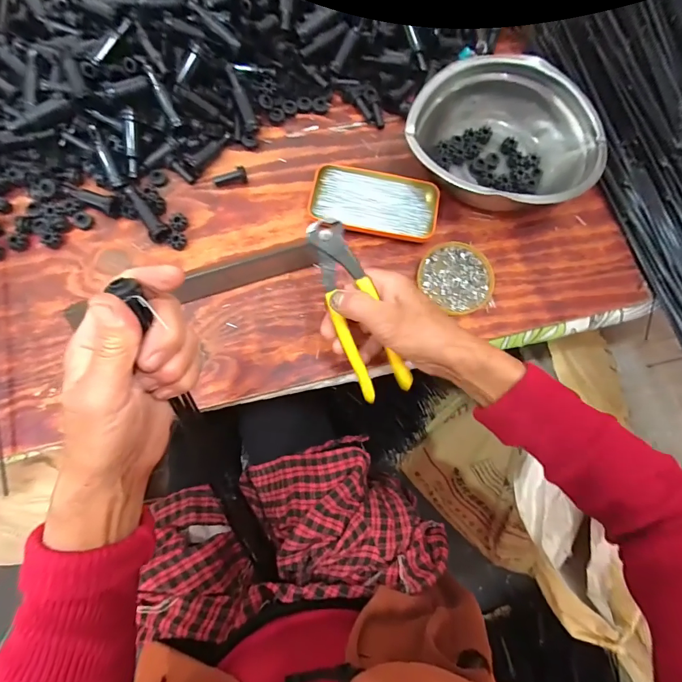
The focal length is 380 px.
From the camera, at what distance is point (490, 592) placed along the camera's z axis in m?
1.086

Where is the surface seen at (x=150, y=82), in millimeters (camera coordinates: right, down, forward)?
(-210, -285, 424)

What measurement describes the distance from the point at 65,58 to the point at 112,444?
436mm

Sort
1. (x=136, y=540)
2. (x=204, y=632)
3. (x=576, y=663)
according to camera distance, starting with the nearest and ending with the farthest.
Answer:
(x=136, y=540)
(x=204, y=632)
(x=576, y=663)

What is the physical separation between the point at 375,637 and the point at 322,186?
471 millimetres

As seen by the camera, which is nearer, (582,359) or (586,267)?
(586,267)

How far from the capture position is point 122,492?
0.820 feet

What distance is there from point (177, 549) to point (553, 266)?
1.841 feet

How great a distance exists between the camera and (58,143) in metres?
0.431

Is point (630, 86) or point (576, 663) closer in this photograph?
point (630, 86)

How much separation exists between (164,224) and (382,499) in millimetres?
440

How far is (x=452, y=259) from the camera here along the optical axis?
0.441 meters

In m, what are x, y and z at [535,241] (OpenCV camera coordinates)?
(0.232, -0.120, 0.460)

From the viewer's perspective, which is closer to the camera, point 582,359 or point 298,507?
point 298,507

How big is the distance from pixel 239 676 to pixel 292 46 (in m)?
0.672

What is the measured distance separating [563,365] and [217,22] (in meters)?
0.663

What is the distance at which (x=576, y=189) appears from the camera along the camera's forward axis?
418mm

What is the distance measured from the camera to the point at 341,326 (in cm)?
34.2

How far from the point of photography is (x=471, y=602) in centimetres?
45.8

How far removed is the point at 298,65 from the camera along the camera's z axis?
0.468 meters

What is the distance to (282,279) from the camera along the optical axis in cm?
42.7

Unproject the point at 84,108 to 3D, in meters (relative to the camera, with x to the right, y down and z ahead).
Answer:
(-0.283, -0.256, 0.424)

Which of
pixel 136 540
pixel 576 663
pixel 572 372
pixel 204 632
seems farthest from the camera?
pixel 576 663
